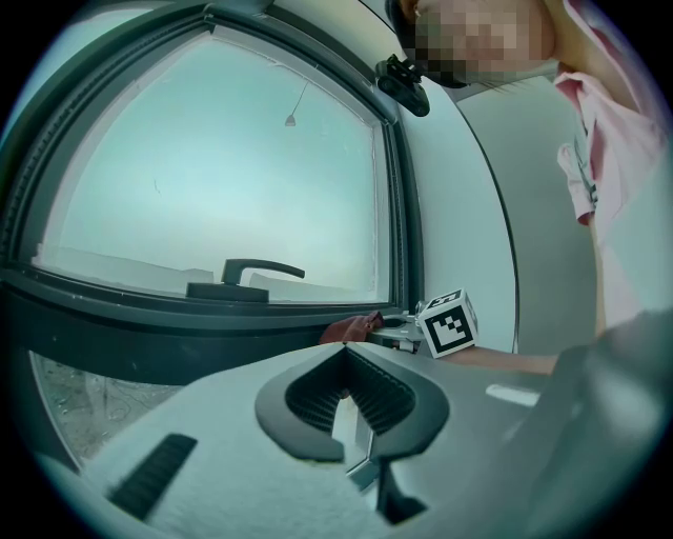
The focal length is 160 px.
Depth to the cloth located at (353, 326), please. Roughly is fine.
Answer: It's about 25 cm away.
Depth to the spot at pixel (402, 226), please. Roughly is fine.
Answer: It's about 46 cm away.
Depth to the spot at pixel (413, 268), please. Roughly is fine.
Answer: It's about 45 cm away.
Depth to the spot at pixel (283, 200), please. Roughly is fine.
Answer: It's about 30 cm away.
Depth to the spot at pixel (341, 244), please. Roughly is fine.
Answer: It's about 39 cm away.
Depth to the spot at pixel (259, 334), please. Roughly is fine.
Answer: It's about 19 cm away.
